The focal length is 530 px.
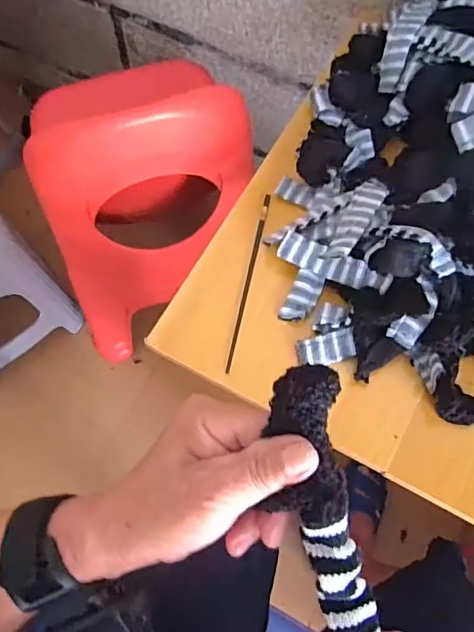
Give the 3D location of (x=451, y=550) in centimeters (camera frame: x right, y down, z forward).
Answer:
(23.8, 26.3, 56.9)

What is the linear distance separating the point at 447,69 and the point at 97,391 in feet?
2.937

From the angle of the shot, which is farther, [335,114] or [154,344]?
[335,114]

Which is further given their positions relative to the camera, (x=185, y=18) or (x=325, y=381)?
(x=185, y=18)

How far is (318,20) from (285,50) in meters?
0.096

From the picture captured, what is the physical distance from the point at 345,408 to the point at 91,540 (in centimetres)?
37.1

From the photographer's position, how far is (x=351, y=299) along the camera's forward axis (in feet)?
1.957

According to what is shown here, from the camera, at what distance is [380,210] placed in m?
0.614

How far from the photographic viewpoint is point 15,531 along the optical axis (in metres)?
0.270

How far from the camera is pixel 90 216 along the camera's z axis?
2.409ft

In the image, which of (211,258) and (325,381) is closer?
(325,381)

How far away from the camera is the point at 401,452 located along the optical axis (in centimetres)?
59.7

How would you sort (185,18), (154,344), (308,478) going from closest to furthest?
1. (308,478)
2. (154,344)
3. (185,18)

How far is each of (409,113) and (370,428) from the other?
400 mm

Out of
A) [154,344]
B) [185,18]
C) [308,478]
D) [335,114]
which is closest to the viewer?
[308,478]

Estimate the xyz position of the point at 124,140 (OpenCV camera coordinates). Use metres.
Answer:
(-0.136, -0.206, 0.651)

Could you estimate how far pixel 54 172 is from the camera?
2.249 feet

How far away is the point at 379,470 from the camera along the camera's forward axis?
544 millimetres

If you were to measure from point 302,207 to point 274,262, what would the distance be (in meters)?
0.095

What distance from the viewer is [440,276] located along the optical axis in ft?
1.850

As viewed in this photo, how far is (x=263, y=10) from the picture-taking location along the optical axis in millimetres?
935

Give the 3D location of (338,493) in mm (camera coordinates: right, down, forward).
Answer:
(47, 83, 239)

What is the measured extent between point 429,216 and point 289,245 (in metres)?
0.161
